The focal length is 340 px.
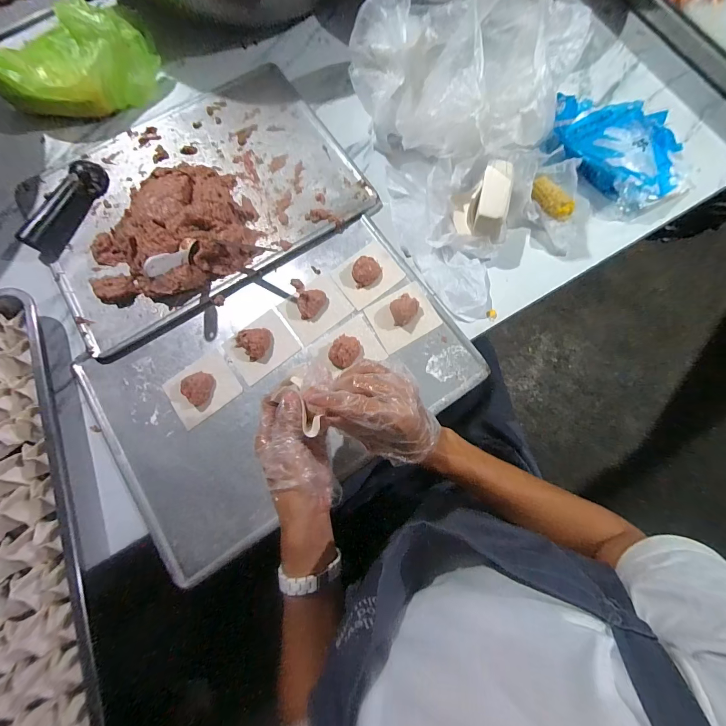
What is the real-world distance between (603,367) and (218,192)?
124.3 centimetres

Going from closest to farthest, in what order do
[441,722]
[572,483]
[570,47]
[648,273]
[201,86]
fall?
1. [441,722]
2. [570,47]
3. [201,86]
4. [572,483]
5. [648,273]

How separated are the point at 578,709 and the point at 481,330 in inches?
14.43

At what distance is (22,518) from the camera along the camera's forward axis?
1.272ft

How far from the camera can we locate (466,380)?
437 mm

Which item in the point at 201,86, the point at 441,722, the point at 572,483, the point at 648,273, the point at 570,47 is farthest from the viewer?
the point at 648,273

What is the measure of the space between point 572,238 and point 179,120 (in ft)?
2.079

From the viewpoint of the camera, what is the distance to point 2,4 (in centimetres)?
58.6

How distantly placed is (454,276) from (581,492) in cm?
94.3

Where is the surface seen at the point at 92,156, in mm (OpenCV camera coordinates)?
(-414, -316, 517)

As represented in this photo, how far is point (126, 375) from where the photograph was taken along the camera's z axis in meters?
0.452

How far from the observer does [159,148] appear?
529 mm

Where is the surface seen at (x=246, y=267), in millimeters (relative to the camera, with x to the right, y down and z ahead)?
(-165, -136, 480)

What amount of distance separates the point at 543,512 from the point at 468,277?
29.2 cm

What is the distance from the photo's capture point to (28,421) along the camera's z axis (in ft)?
1.361

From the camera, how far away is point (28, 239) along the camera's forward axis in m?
0.461

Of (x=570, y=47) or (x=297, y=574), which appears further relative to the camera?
(x=570, y=47)

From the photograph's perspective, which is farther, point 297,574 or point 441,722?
point 297,574

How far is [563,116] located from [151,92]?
2.101 ft

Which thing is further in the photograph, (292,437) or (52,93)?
(52,93)

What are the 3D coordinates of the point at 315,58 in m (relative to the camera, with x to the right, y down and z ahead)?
(-0.081, -0.514, 0.571)

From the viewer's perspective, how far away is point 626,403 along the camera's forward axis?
112.3 centimetres

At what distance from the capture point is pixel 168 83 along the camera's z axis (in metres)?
0.563
